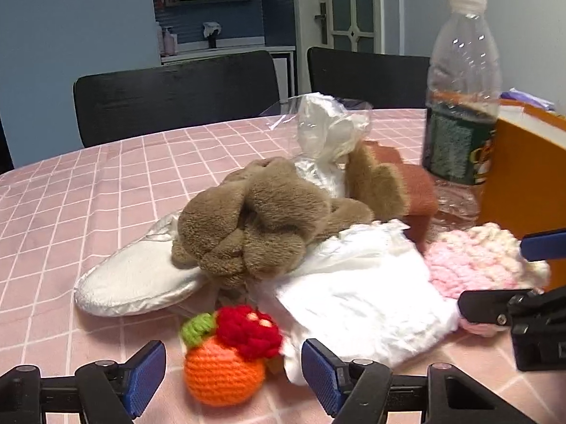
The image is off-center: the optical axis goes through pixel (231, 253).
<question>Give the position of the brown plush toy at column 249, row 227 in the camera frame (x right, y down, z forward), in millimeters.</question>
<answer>(7, -16, 179)</answer>
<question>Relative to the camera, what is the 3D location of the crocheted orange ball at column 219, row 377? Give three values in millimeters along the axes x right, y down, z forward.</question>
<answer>(-7, 54, 160)</answer>
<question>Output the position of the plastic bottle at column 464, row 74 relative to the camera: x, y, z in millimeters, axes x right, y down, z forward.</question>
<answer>(164, -132, 195)</answer>
